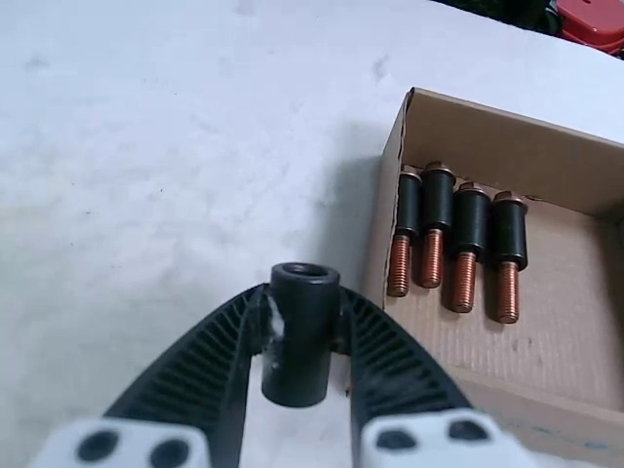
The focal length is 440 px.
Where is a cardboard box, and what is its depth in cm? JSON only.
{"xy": [507, 132], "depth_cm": 23.5}
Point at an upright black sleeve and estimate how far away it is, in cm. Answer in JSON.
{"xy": [297, 356], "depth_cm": 12.3}
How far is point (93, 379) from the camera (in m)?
0.170
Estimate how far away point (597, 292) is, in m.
0.234
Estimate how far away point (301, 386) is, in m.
0.125
